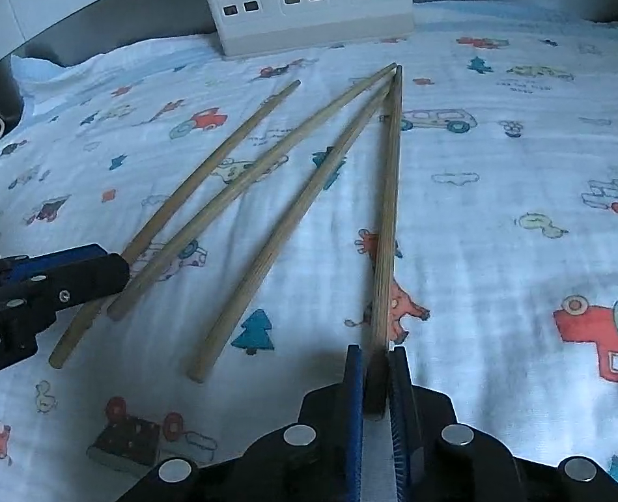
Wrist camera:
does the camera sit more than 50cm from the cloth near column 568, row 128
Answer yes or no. no
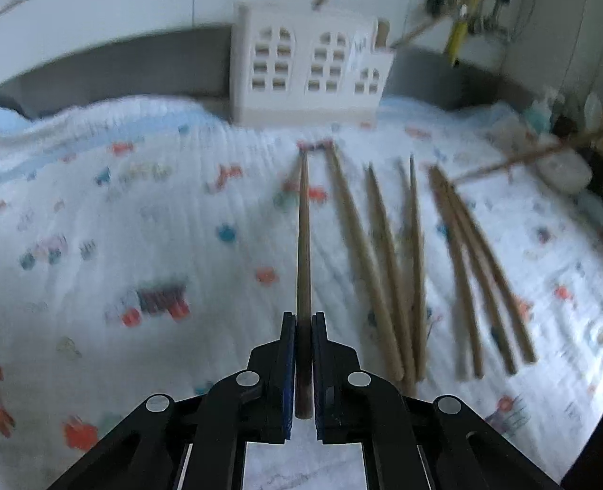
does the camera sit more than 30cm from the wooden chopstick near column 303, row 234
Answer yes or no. no
